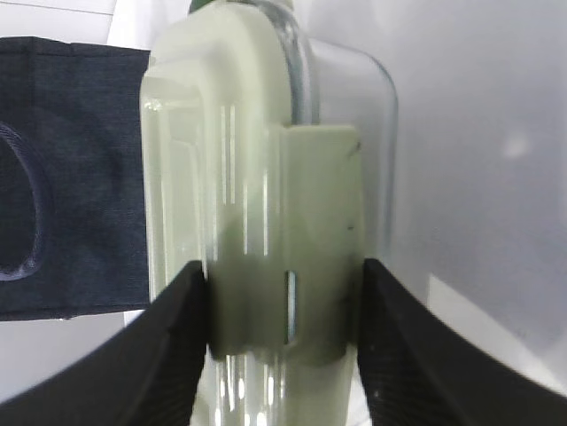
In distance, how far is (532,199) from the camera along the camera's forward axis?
3.91 inches

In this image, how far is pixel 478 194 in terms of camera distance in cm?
11.2

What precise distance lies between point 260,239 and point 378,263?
3.4 centimetres

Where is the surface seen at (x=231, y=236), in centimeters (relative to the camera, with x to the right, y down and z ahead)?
(-1.3, 0.9, 10.1)

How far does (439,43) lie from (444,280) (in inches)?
2.58

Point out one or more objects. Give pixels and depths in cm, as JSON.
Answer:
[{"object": "box", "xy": [266, 221], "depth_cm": 9.6}]

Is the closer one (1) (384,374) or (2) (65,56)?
(1) (384,374)

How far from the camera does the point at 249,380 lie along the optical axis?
10.6 cm

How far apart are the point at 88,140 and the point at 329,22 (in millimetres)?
287

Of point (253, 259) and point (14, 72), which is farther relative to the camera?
point (14, 72)

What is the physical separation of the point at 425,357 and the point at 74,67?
1.283 ft

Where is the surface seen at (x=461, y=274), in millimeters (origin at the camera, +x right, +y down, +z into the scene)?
(48, 21, 119)

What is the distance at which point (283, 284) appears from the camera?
0.10 m

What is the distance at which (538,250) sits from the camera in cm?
9.9

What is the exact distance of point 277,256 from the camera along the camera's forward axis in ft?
0.32

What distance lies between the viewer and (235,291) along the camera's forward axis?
0.339ft

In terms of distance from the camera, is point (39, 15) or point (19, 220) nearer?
point (19, 220)

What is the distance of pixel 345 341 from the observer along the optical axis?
10.8 cm
